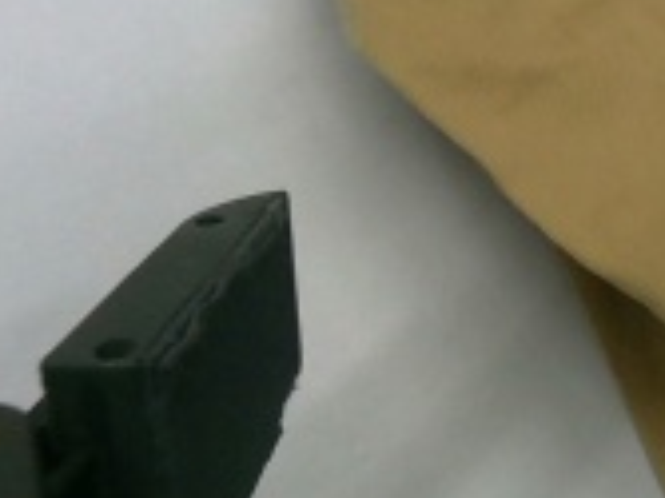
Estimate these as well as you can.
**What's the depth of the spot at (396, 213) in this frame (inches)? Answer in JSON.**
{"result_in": 7.1}

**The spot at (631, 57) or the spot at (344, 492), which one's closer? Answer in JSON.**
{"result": "spot at (344, 492)"}

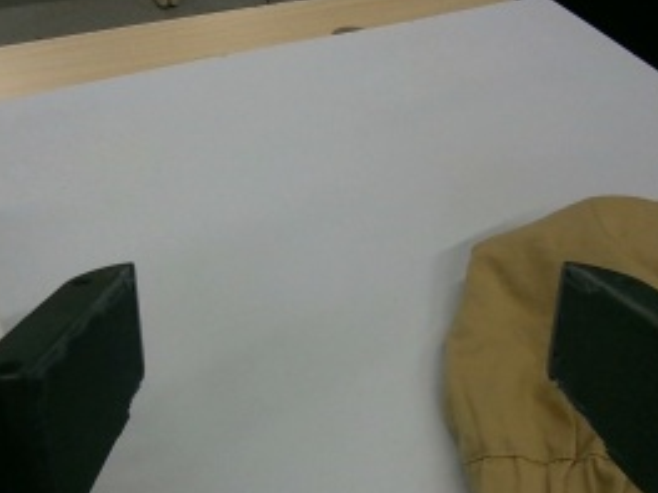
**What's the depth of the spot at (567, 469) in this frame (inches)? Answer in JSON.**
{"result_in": 9.1}

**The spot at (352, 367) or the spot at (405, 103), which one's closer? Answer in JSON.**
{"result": "spot at (352, 367)"}

